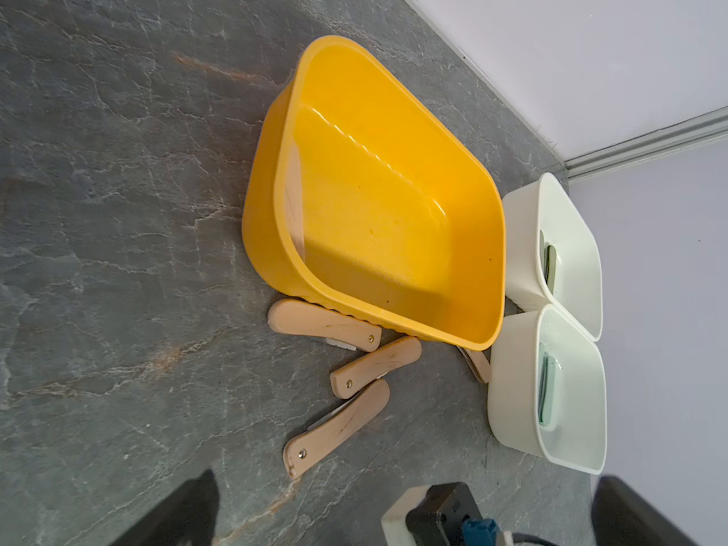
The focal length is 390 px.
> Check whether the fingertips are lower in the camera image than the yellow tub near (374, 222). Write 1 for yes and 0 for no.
1.
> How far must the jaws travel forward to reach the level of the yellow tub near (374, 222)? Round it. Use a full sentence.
The approach depth from the fingertips to the yellow tub near (374, 222) is about 0.27 meters.
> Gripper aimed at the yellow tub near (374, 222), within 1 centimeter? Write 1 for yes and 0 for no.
0
